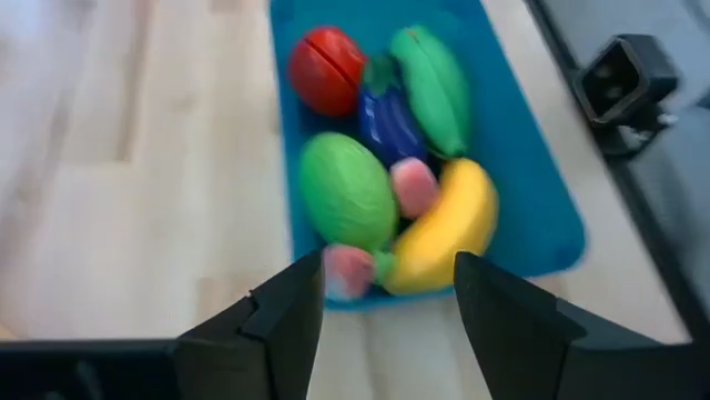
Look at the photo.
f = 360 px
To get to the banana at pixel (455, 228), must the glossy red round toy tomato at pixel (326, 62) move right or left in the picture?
right

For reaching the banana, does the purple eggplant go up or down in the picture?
down

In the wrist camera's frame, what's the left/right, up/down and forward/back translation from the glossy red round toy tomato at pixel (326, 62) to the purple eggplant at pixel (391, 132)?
right by 3.7 cm / down by 4.1 cm / back by 0.2 cm

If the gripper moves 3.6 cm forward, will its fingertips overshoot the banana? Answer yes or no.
no

